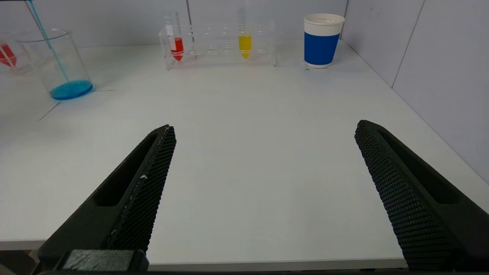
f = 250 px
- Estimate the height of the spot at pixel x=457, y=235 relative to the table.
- 15.6cm
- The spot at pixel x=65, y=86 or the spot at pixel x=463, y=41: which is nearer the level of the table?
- the spot at pixel x=65, y=86
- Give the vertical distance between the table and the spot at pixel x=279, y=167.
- 0.0cm
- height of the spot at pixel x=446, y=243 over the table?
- 15.3cm
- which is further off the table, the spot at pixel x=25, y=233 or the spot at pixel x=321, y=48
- the spot at pixel x=321, y=48
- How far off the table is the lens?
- 21.6cm
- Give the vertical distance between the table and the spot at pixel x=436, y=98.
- 3.8cm
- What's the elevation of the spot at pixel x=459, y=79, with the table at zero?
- 7.5cm
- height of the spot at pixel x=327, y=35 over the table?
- 7.1cm
